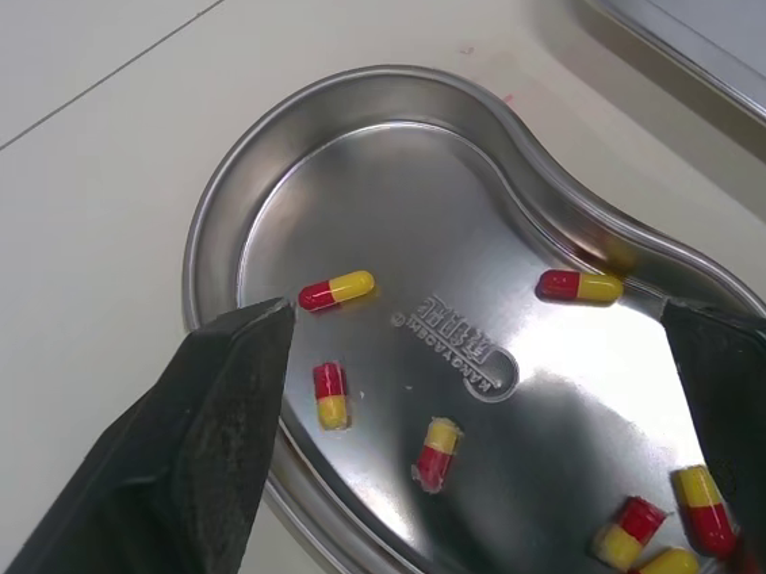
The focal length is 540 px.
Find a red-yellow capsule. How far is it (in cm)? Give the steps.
Pixel: (558, 284)
Edge pixels: (539, 283), (621, 289)
Size in the image = √((621 − 539)² + (289 − 283)²) = 82 px
Real size ≈ 2.2 cm
Depth = focal length × real size / size in the image = 540 × 2.2 / 82 = 14.5 cm
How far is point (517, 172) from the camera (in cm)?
15.7
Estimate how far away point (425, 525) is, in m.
0.14
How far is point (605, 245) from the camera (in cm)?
14.3
